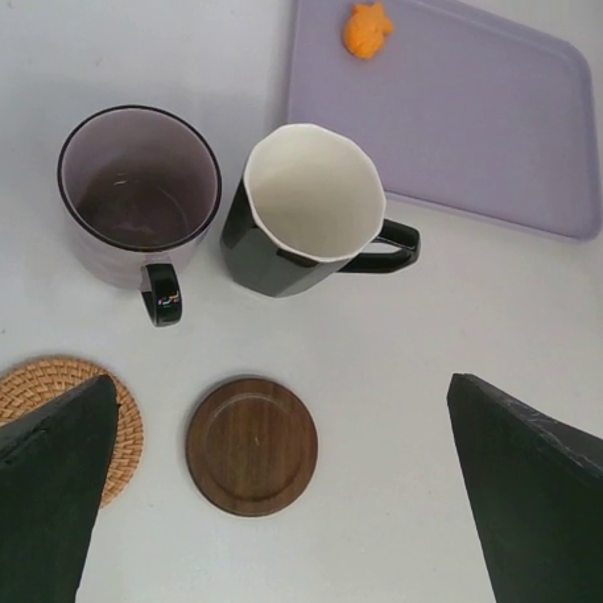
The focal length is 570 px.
Seen in the photo, is the dark wooden coaster at (252, 434) positioned left or right of the woven coaster at (46, 375)?
right
To reach the lilac tray at (462, 108), which way would the woven coaster at (46, 375) need to slide across the image, right or left?
right
Using the woven coaster at (46, 375) as the baseline, is the lilac tray at (462, 108) farther from the camera or closer to it?
farther
Would the dark wooden coaster at (252, 434) be narrow enough to fit between fingers spread 39 millimetres apart? Yes or no?
no
